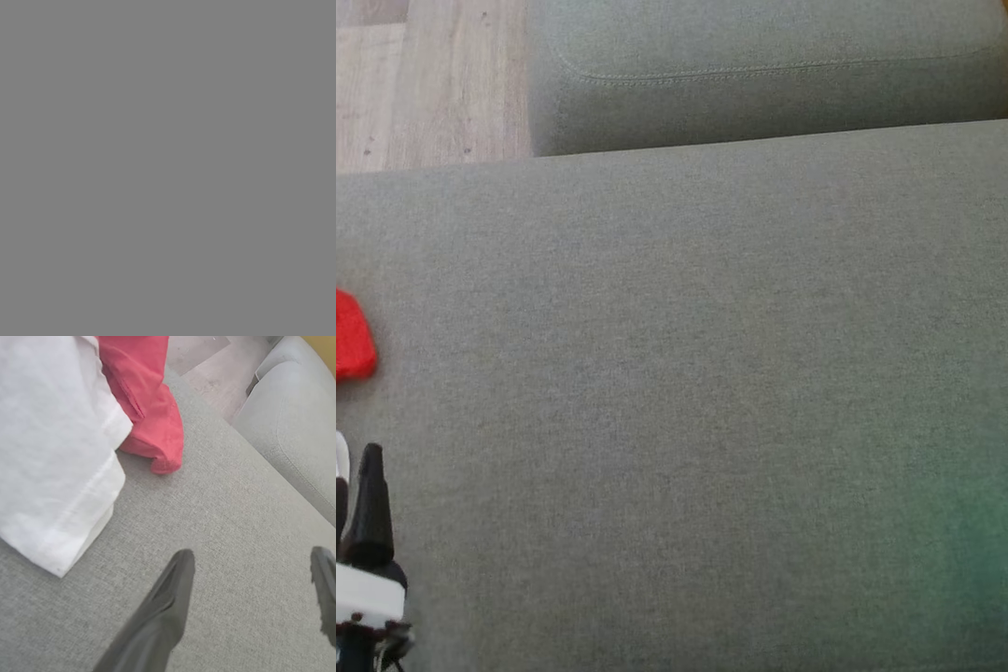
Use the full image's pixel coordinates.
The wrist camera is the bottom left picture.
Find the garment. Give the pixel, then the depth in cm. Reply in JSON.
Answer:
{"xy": [23, 438], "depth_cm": 15.9}

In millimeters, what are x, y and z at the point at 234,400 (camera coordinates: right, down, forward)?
(346, -545, 1587)

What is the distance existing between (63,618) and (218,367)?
177.6 centimetres

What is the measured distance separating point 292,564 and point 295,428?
20.72 inches

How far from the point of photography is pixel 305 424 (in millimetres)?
757

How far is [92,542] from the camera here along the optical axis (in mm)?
186

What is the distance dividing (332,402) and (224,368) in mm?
700

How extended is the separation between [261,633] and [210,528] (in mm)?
92

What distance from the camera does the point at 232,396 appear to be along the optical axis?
159.6cm

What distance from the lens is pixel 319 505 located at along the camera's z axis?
623mm

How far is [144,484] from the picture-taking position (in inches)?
9.34

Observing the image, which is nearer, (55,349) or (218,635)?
(55,349)

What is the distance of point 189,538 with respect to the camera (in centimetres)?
22.8

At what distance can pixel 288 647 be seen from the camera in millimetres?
215

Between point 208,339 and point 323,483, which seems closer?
point 323,483

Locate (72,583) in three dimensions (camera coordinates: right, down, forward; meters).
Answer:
(-0.048, 0.042, 0.170)

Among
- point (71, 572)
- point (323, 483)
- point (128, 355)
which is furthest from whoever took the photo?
point (323, 483)

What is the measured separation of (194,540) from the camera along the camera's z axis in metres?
0.230
